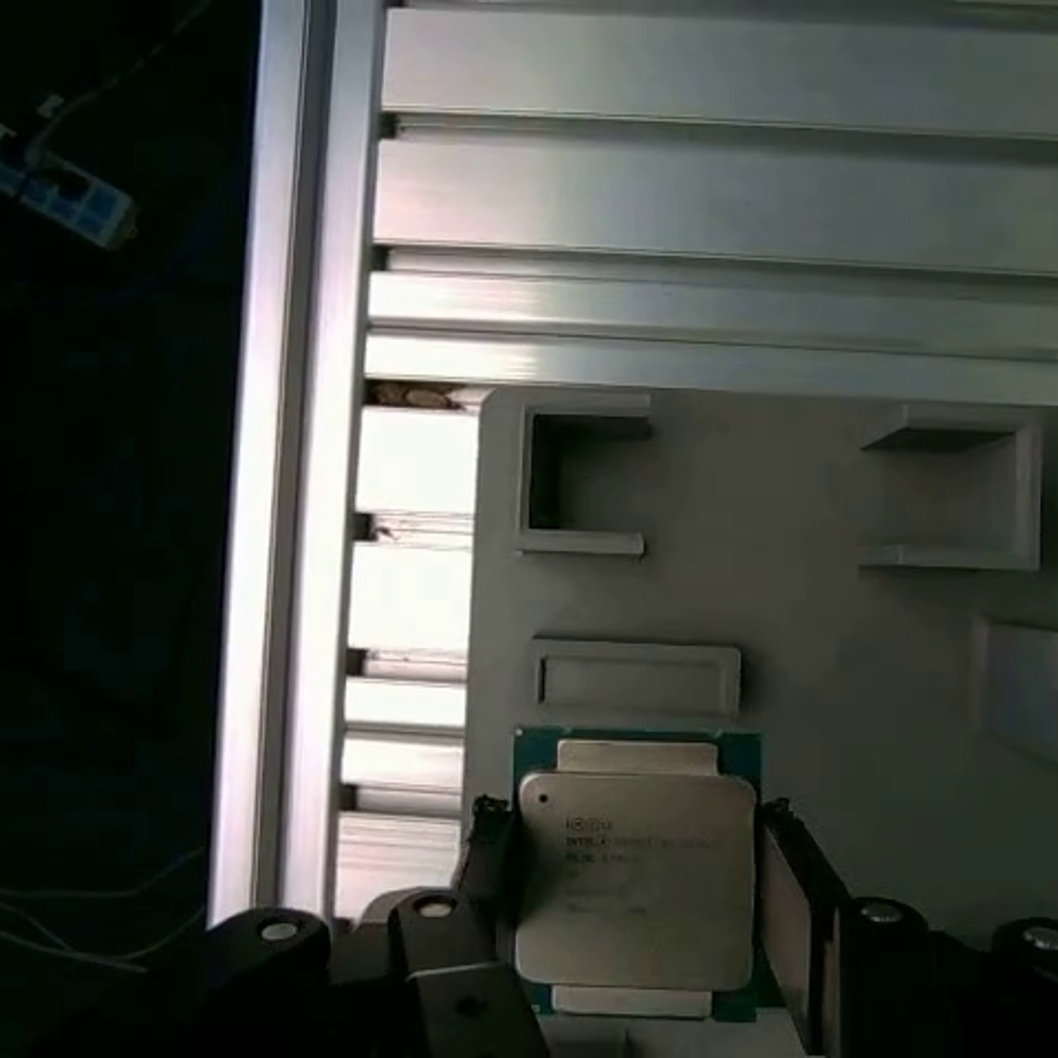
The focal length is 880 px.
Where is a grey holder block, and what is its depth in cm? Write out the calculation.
Position in the image: (580, 673)
Edge pixels: (535, 673), (740, 683)
Size in pixels = √((740 − 535)² + (683 − 673)²) = 205 px
Actual size ≈ 5.5 cm
Distance from the camera = focal length × actual size / size in pixels = 880 × 5.5 / 205 = 23.6 cm
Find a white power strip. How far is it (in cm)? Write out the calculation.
Position in the image: (95, 210)
Edge pixels: (35, 210), (63, 160)
Size in pixels = √((63 − 35)² + (210 − 160)²) = 57 px
Actual size ≈ 7.3 cm
Distance from the camera = focal length × actual size / size in pixels = 880 × 7.3 / 57 = 112.7 cm
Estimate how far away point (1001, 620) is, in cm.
24.3
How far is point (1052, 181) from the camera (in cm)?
25.0
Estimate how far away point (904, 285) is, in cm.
25.3
